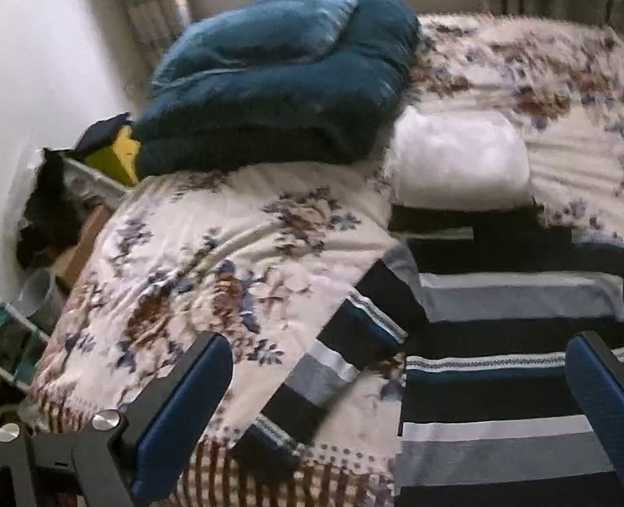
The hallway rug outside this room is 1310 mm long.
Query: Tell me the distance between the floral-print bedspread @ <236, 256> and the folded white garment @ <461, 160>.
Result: ~53 centimeters
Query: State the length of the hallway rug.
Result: 1310 mm
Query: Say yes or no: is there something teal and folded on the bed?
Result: Yes, a thick teal folded item is on the bed.
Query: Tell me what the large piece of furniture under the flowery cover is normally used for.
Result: A bed is normally used for sleeping or resting.
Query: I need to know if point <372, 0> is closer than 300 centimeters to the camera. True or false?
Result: true
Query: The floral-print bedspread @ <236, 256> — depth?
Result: ~91 centimeters
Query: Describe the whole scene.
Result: A bed with a floral cover has a striped long-sleeved garment spread out on it, next to a fluffy white folded item. A thick teal folded blanket or similar bedding sits toward the back, and some assorted items are beside the bed on the left. Two blue-padded gripper fingers show at the lower edges.
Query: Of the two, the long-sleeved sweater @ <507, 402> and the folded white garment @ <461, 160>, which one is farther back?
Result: the folded white garment
